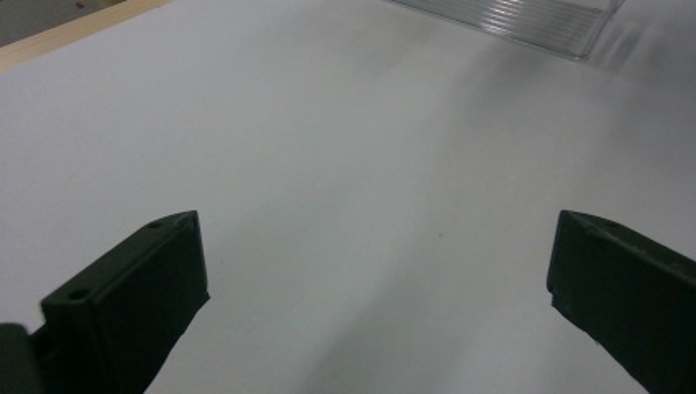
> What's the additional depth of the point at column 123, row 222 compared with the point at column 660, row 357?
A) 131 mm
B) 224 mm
A) 131 mm
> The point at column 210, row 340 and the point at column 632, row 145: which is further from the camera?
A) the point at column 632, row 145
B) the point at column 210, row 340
A) the point at column 632, row 145
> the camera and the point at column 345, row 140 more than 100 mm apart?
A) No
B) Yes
B) Yes
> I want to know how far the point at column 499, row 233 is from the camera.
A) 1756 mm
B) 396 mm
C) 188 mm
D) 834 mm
C) 188 mm
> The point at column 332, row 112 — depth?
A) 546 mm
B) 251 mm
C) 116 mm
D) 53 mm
B) 251 mm
